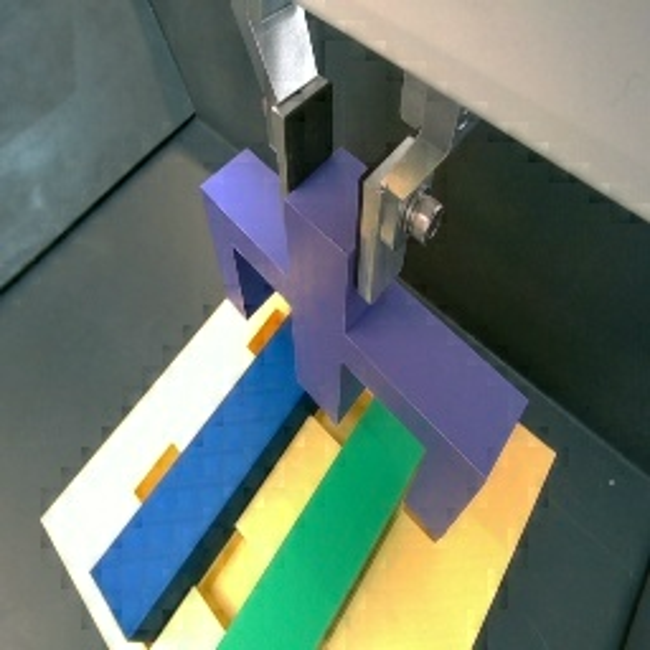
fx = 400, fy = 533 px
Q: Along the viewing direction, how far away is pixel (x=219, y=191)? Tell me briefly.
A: Roughly 200 mm.
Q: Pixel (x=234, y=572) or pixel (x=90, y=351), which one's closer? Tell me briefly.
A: Pixel (x=234, y=572) is closest.
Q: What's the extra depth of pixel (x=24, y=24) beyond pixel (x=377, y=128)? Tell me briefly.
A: Roughly 105 mm.
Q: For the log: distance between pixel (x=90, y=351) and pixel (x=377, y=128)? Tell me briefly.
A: It's about 293 mm.
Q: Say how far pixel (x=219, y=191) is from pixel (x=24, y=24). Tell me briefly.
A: Straight line: 376 mm.
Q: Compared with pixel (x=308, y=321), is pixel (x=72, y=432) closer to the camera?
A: no
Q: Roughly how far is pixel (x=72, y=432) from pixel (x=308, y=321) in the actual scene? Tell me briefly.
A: I get 263 mm.
